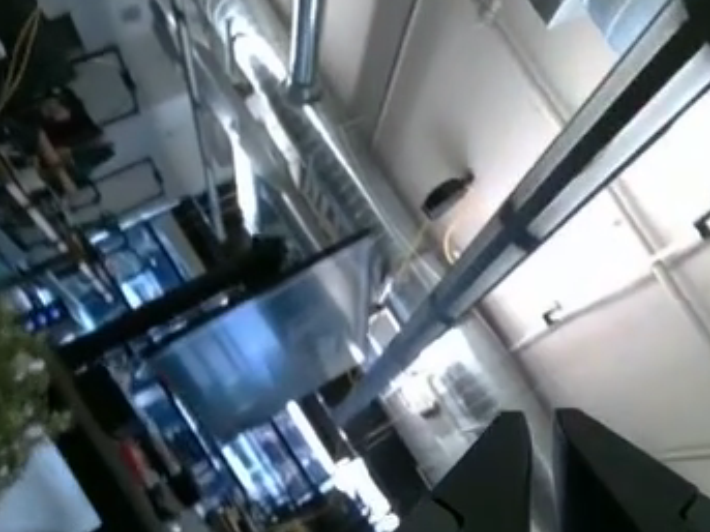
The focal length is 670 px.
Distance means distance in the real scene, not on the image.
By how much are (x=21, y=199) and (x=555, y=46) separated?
3.34 meters

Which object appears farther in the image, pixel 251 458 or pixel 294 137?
pixel 294 137

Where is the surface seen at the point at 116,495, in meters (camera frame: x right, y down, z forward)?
(-0.356, 0.351, 1.066)

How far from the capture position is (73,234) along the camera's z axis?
4.46 meters

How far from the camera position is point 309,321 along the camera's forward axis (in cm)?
136.3

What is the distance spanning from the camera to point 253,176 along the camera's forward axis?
465.5 centimetres

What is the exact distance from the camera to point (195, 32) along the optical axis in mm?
4517

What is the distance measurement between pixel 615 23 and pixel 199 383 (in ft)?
4.32

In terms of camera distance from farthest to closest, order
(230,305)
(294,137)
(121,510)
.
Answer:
(294,137) → (230,305) → (121,510)

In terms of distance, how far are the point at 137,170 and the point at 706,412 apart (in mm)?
3611

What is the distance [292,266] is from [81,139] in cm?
365.2

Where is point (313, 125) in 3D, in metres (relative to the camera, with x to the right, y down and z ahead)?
(-0.221, -0.815, 4.080)

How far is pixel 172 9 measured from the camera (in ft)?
14.52

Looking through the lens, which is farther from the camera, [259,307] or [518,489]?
[259,307]

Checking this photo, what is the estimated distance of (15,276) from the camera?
14.589 feet

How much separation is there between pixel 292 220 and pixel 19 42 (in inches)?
70.03

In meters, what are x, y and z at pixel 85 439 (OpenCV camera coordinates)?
(-0.406, 0.269, 1.093)

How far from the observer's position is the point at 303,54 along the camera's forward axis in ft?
13.03

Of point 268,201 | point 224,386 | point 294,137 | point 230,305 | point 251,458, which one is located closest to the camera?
point 230,305

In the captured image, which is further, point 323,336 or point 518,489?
point 323,336

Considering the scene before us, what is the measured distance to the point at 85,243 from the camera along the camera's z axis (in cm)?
447.1

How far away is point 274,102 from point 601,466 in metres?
4.34

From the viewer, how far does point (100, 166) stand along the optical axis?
4.47 m
